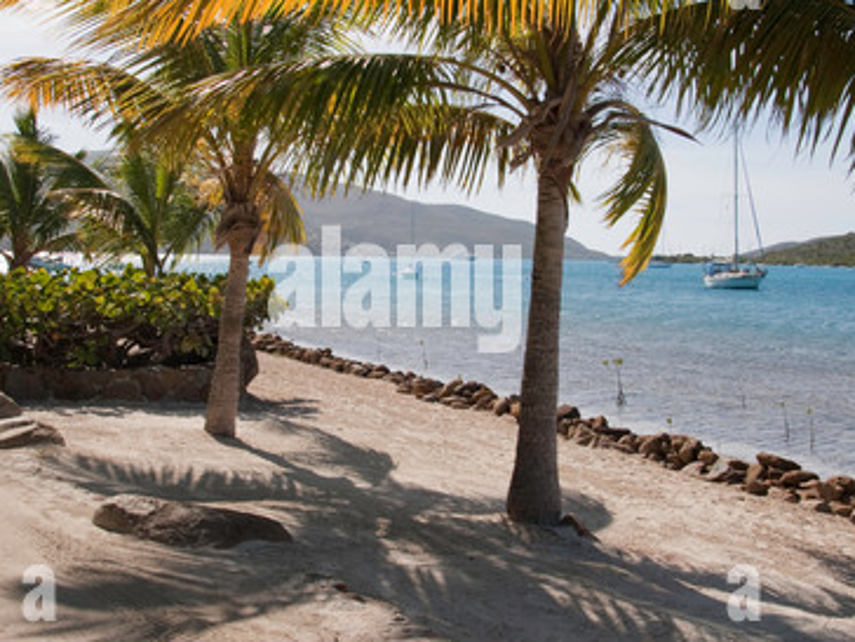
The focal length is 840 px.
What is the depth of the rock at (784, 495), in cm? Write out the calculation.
Edges: (767, 493), (801, 498)
Physical size ≈ 40.2 cm
Apparent size = √((801 − 767)² + (498 − 493)²) = 34 px
Distance from the camera = focal length × physical size ÷ apparent size = 840 × 40.2 ÷ 34 = 993.2 cm
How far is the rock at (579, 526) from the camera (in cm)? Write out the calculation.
Edges: (561, 517), (595, 538)
Physical size ≈ 31.6 cm
Apparent size = √((595 − 561)² + (538 − 517)²) = 40 px
Distance from the camera = focal length × physical size ÷ apparent size = 840 × 31.6 ÷ 40 = 663.6 cm
